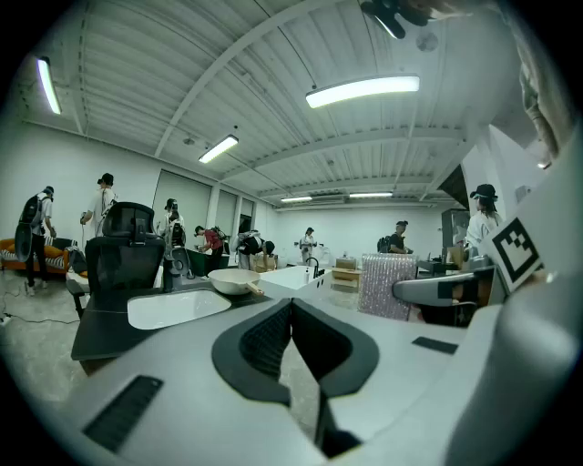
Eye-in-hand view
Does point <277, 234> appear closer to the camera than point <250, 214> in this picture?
no
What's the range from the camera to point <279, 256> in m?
5.90 m
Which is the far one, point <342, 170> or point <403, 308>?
point <342, 170>
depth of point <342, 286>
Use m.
3.41 m
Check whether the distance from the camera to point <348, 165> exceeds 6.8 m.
no
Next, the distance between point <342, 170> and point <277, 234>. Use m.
3.81 m
